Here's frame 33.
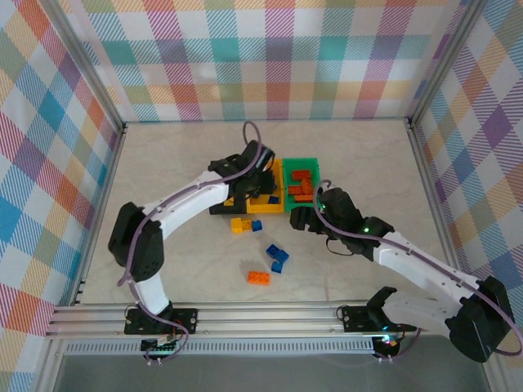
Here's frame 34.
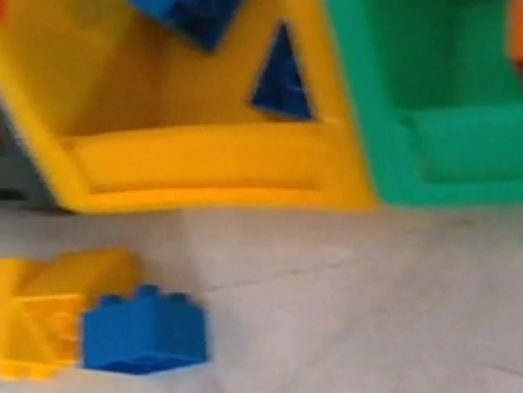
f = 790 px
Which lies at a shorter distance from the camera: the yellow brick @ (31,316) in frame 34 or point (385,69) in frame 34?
point (385,69) in frame 34
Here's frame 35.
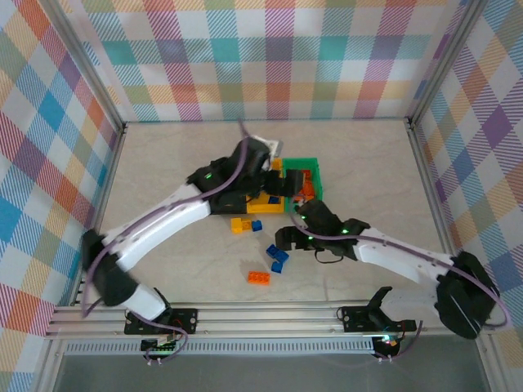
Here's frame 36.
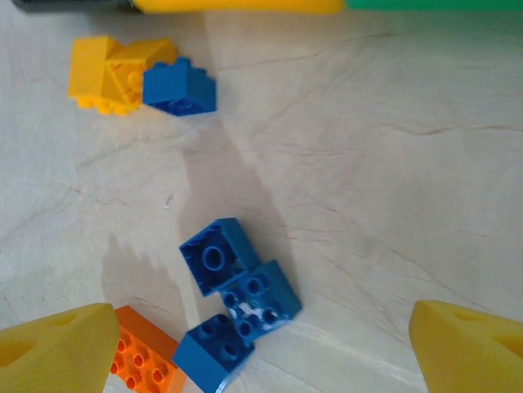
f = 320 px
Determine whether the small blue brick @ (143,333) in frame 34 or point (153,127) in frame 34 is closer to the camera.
small blue brick @ (143,333) in frame 34
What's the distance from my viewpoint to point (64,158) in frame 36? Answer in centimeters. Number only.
25.8
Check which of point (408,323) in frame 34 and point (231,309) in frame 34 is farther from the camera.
point (231,309) in frame 34
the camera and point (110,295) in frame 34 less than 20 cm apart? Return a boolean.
false
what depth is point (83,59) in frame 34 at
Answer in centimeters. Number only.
28.5
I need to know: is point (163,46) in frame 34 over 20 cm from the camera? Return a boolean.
true
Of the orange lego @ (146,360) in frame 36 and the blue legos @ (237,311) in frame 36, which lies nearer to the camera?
blue legos
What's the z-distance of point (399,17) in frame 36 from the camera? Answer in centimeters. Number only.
15.6
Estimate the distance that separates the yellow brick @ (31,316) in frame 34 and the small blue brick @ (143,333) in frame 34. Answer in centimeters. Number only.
5.8
